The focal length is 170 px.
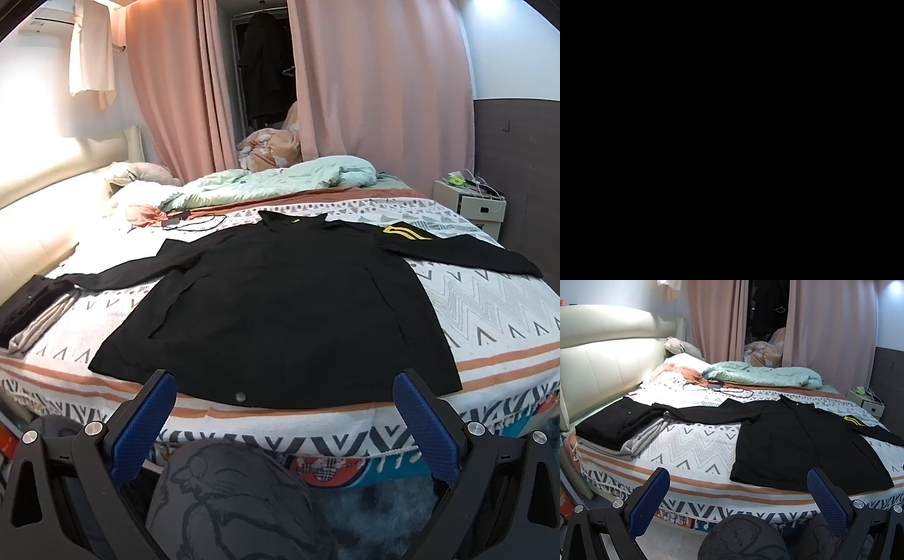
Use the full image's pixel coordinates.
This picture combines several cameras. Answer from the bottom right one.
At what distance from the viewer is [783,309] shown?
1790 millimetres

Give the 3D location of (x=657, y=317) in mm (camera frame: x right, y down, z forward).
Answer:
(-735, -985, 1233)

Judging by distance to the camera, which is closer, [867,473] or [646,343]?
[867,473]

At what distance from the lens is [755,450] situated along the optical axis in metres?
0.476

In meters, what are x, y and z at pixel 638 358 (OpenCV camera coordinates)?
(-0.709, -0.453, 1.020)

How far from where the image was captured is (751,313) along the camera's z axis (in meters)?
1.890

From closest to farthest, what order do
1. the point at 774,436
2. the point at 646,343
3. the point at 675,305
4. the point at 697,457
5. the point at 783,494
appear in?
1. the point at 783,494
2. the point at 697,457
3. the point at 774,436
4. the point at 646,343
5. the point at 675,305

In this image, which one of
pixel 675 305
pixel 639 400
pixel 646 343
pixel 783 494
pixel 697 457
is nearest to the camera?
pixel 783 494

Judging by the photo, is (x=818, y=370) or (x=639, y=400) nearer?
(x=639, y=400)

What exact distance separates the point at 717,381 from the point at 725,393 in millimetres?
334

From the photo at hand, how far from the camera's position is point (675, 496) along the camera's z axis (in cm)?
34.1

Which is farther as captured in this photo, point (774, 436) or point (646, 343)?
point (646, 343)

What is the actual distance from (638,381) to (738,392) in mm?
754

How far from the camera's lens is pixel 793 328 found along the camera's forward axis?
149.0cm

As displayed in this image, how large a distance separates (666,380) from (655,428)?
25.03 inches

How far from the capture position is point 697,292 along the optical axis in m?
1.506

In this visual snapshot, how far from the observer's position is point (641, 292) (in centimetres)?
98.1

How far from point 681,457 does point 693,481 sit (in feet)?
0.329

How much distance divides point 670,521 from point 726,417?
0.456m

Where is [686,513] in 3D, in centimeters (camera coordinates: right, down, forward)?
(-11.0, 22.2, 33.6)

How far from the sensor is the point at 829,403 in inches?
38.56

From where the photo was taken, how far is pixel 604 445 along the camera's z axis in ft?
1.183

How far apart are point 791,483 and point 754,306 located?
7.286 ft
